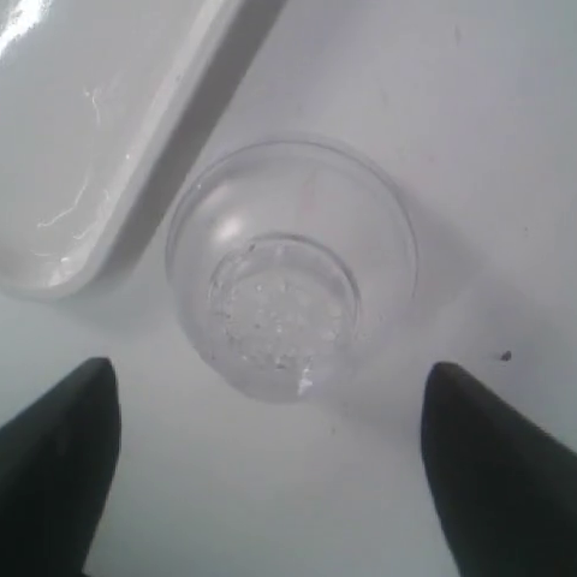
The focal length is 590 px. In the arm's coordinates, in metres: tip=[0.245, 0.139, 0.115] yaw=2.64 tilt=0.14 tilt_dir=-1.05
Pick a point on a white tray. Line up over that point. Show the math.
White tray: pixel (31, 113)
Where the gripper would land: (296, 278)
Offset right in the picture: about -0.095 m
Offset up in the picture: about 0.055 m
Picture right, in the arm's axes = (cos(yaw), sin(yaw)) = (cos(2.64), sin(2.64)) = (-0.877, 0.481)
Picture up, in the arm's axes = (-sin(yaw), cos(yaw)) = (-0.481, -0.877)
Move = offset right * picture right + offset up * picture up = -0.095 * (-0.877, 0.481) + 0.055 * (-0.481, -0.877) = (0.057, -0.094) m
New position = tip + move = (0.245, 0.139) + (0.057, -0.094) = (0.302, 0.045) m
Distance to move = sqrt(0.057^2 + (-0.094)^2) = 0.110 m
Lined up already (within 0.02 m)? 0.110 >= 0.02, so no
